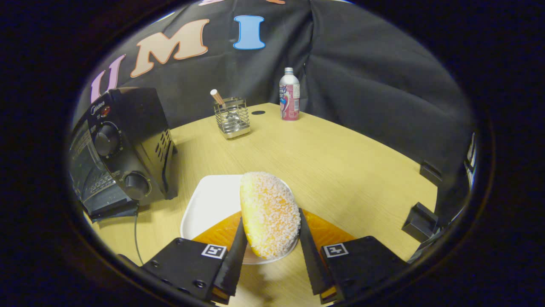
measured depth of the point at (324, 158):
254 millimeters
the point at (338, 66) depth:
530 millimeters
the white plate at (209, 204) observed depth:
161 millimeters
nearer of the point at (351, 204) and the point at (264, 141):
the point at (351, 204)
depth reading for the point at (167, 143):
229 millimeters
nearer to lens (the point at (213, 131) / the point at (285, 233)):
the point at (285, 233)
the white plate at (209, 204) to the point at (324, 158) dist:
215 millimeters
